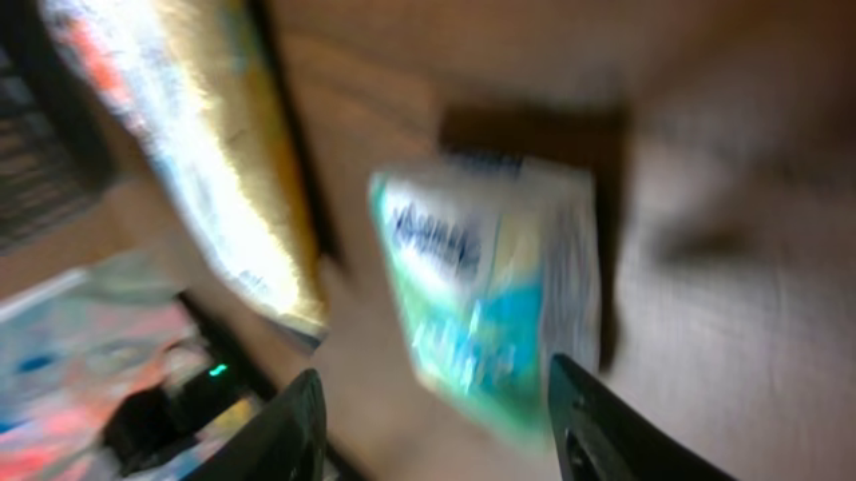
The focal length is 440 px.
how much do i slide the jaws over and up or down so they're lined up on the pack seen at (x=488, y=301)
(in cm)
Adjust 1.5 cm right and 1.7 cm up.
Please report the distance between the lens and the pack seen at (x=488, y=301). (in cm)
About 9.8 cm from the camera.
